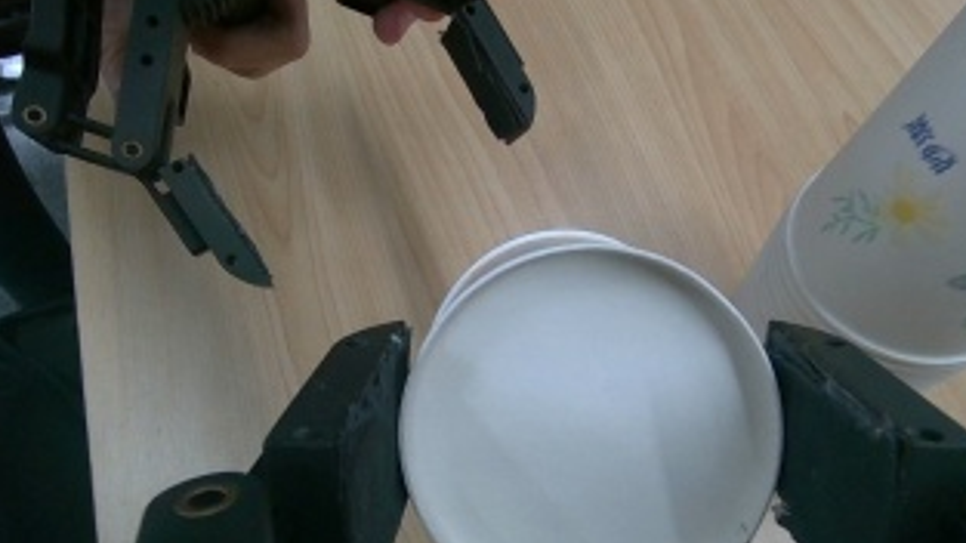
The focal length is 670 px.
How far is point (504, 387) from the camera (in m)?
0.09
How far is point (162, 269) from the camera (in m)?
0.31
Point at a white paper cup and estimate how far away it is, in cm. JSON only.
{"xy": [594, 418], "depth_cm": 8.7}
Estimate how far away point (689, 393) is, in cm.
8.7
